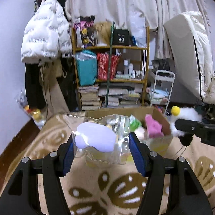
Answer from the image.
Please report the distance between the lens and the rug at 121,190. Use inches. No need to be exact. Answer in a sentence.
The rug at 121,190 is at a depth of 8 inches.
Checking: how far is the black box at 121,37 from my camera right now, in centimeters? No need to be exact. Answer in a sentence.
The black box at 121,37 sits 75 centimeters from the camera.
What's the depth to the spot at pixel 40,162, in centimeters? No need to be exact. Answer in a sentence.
Along the camera's viewing axis, the spot at pixel 40,162 is 6 centimeters out.
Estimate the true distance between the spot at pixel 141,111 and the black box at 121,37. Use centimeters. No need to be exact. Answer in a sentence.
The Euclidean distance from the spot at pixel 141,111 to the black box at 121,37 measures 75 centimeters.
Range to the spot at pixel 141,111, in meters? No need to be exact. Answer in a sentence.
In camera coordinates, the spot at pixel 141,111 has a depth of 0.34 meters.
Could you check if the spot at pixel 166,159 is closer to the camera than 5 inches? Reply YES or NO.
YES
